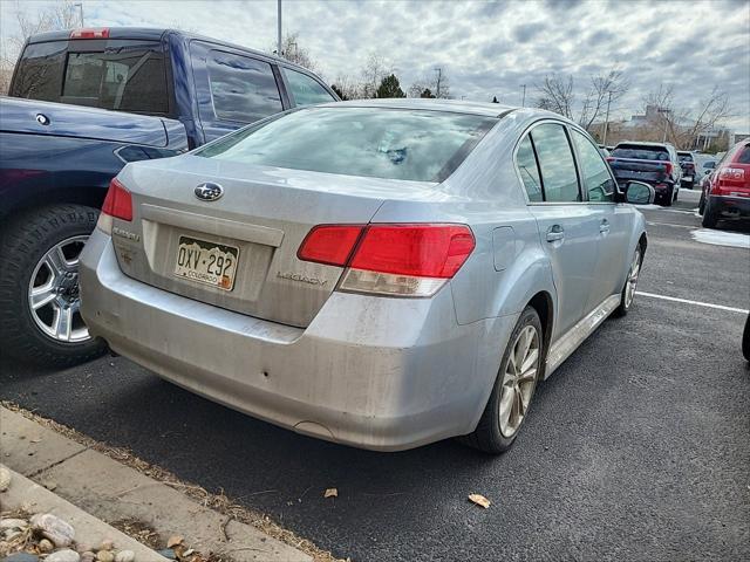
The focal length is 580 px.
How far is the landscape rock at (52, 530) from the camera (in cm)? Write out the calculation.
Edges: (35, 514), (72, 543)
Actual size ≈ 15.0 cm
Apparent size = sqrt((72 - 35)^2 + (543 - 514)^2) = 47 px
Depth = focal length * actual size / apparent size = 580 * 15.0 / 47 = 185.1 cm
